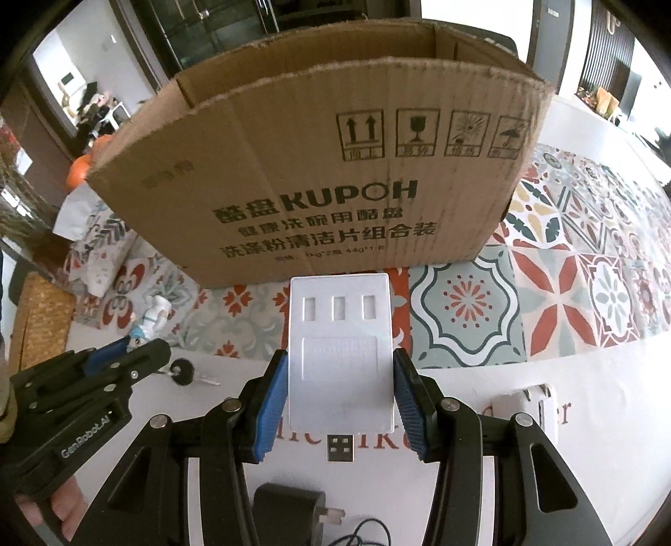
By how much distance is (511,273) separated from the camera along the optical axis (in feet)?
0.584

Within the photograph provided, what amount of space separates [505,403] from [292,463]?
0.143 m

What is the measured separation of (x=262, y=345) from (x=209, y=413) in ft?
0.391

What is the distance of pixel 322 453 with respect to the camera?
0.148 metres

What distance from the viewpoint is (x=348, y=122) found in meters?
0.079

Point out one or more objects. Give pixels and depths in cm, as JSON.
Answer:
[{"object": "cardboard box", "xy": [318, 176], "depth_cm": 10.4}, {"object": "black charger", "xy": [289, 508], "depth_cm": 11.2}, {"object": "black key", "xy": [186, 374], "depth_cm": 17.5}, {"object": "white USB hub", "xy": [340, 357], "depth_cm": 10.9}]

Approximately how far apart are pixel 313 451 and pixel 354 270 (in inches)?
5.21

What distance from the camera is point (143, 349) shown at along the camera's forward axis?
12.4 cm

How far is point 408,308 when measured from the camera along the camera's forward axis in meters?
0.181

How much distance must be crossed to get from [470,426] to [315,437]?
123 mm

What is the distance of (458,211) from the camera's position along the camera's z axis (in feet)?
0.415

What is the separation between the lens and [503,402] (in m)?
0.122

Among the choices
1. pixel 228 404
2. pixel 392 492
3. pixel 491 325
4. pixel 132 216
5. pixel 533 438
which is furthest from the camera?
pixel 491 325

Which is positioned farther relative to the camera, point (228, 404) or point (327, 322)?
point (327, 322)

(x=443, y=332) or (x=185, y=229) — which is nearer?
(x=185, y=229)

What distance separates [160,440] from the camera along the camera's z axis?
2.09 inches

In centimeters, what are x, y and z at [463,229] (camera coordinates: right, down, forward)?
(7.6, -3.6, 14.2)

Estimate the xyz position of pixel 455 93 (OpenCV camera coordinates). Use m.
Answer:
(0.040, -0.068, 0.064)
